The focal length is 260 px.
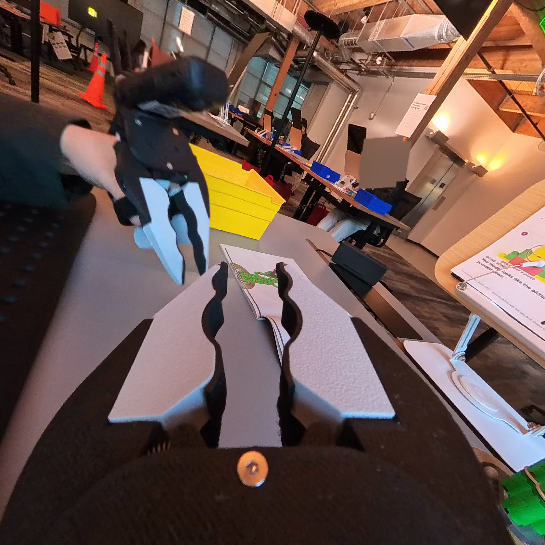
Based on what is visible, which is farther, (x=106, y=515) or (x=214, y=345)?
(x=214, y=345)

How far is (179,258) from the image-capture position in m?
0.251

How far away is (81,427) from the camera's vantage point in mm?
56

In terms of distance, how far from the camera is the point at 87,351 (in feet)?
0.676

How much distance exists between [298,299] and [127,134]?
0.735 ft

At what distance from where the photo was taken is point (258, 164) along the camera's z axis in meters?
4.554

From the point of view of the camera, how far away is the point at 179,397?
64mm

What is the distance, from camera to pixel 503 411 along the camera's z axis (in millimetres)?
428

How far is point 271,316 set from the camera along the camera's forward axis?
13.41 inches

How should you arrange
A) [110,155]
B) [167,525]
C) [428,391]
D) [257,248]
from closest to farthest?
[167,525], [428,391], [110,155], [257,248]

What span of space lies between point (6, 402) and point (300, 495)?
19.7cm

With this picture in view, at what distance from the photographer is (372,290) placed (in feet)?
2.168

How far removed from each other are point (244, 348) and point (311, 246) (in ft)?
1.582

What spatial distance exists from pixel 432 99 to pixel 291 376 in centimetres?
400.7

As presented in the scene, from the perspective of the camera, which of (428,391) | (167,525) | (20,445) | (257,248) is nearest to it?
(167,525)

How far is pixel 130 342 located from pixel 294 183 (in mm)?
4781

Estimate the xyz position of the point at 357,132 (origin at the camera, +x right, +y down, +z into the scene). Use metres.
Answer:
(0.734, -1.217, 2.418)

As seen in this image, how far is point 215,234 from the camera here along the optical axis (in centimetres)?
51.3

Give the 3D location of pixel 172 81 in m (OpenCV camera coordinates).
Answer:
(-0.076, -0.143, 0.201)

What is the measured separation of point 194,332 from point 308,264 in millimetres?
532

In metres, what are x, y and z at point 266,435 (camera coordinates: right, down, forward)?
(-0.006, 0.142, 0.220)

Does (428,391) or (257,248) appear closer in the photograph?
(428,391)

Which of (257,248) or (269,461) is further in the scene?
(257,248)
